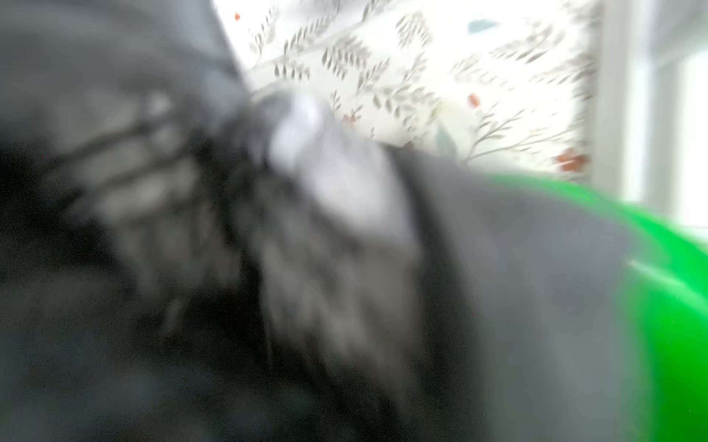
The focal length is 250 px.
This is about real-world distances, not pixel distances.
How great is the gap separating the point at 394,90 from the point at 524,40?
0.08 meters

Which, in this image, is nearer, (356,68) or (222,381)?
(222,381)

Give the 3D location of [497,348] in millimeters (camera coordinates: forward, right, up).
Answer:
(75, 47, -37)

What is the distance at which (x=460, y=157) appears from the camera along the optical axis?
0.16m

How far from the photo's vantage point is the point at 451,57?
16.7cm

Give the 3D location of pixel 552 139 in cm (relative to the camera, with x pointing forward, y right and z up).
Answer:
(14.5, 12.3, 4.2)

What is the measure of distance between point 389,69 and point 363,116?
0.119 ft

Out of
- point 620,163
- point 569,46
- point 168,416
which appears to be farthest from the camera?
point 569,46

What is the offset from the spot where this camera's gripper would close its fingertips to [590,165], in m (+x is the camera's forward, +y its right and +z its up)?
(0.042, 0.137, 0.077)

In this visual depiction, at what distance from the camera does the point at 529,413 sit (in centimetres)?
6.8

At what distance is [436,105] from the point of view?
16.7 centimetres

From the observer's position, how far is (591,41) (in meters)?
0.14

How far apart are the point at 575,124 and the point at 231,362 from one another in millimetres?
210

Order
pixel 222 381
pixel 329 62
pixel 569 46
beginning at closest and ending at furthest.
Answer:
pixel 222 381 < pixel 569 46 < pixel 329 62

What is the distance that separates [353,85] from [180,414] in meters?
0.19

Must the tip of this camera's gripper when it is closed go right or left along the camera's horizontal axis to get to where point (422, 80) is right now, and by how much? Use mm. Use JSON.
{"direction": "right", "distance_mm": 54}

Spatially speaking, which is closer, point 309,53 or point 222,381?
point 222,381

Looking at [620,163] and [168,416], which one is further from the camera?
[620,163]

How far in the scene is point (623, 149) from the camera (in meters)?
0.12

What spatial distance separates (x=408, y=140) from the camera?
0.557ft

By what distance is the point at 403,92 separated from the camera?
0.17 meters

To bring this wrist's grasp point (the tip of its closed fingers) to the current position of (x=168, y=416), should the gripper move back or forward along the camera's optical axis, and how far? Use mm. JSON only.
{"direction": "back", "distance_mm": 31}

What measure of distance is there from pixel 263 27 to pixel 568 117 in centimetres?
23.2

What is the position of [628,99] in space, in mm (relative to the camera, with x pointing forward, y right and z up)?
(123, 141, 54)

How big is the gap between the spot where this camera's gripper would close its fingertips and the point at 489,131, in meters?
0.15

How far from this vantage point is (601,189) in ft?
0.43

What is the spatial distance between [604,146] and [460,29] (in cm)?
10.8
